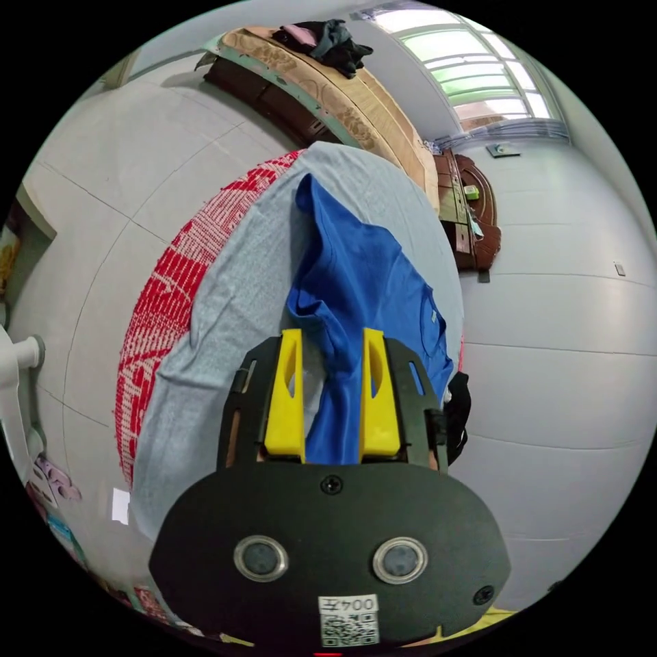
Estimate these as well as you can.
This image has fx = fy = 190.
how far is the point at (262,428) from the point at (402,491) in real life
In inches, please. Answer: 2.1
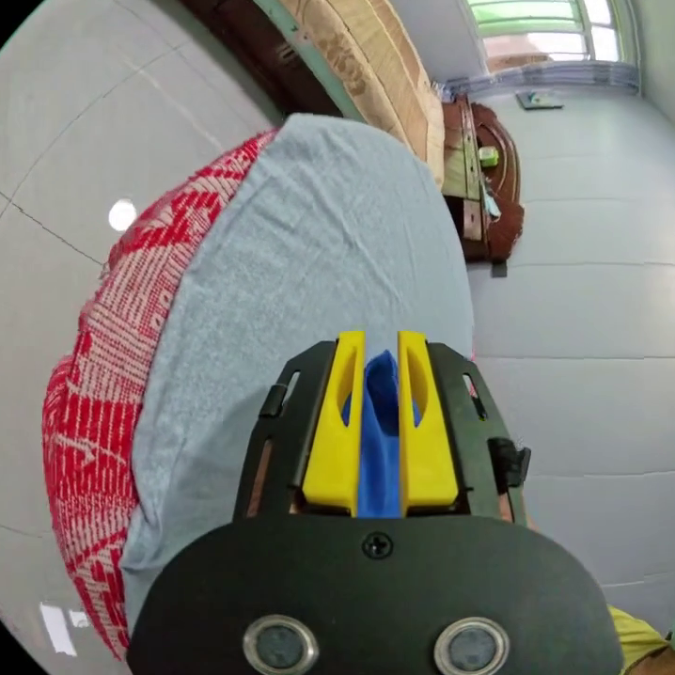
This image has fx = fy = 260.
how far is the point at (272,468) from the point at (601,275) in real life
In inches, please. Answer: 68.4
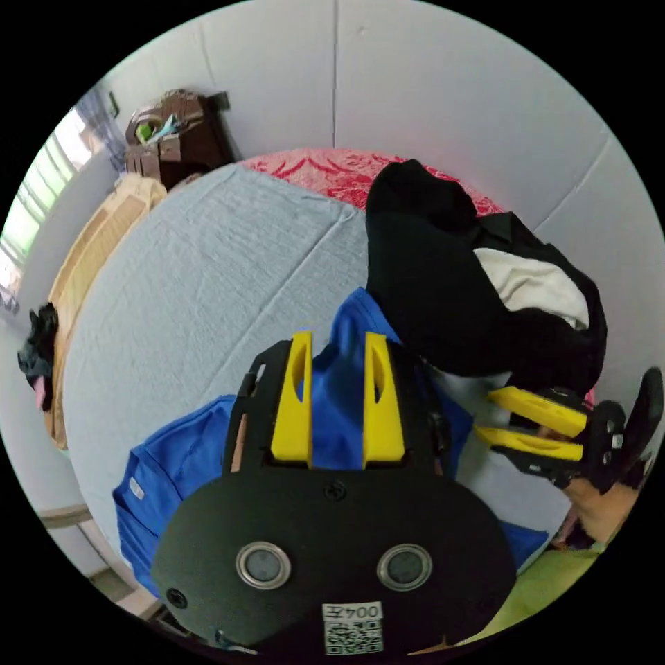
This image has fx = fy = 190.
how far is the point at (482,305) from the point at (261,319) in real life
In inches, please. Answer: 7.8
